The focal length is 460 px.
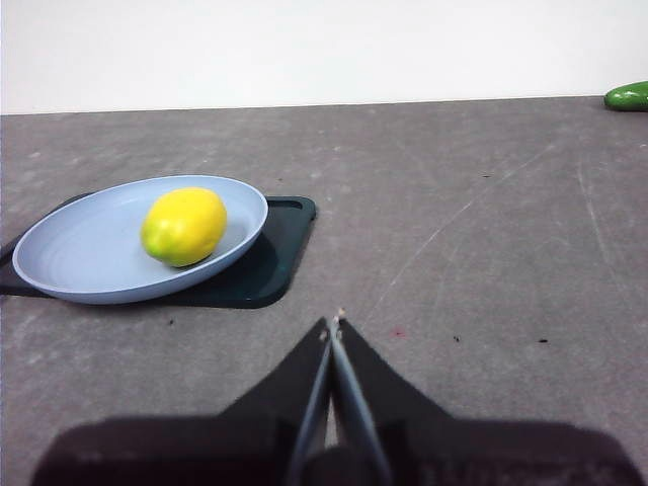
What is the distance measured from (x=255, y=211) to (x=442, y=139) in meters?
0.30

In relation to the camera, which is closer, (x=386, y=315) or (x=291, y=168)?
(x=386, y=315)

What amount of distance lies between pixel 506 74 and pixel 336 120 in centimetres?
27.3

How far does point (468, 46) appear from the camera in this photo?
693mm

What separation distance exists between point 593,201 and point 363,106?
1.354 feet

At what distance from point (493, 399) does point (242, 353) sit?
0.507 feet

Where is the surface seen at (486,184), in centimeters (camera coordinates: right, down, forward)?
(16.1, -6.0, 47.8)

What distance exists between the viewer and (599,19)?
650 millimetres

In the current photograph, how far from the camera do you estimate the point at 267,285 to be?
34.4cm

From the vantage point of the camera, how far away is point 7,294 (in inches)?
14.48

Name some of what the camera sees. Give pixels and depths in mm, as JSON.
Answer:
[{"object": "yellow-green lemon", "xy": [183, 226], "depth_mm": 339}, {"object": "light blue plate", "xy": [71, 254], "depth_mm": 390}, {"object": "flat black tray", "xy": [274, 254], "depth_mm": 383}]

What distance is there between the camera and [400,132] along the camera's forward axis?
2.069 ft

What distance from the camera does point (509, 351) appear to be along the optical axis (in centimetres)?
28.3

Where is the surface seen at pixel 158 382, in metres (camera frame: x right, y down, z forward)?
(-0.106, 0.086, 0.281)

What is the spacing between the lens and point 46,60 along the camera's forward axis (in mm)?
783

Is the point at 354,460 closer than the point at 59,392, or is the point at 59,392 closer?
the point at 354,460

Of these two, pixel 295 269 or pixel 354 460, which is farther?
pixel 295 269

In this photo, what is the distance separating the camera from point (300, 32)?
2.338 feet
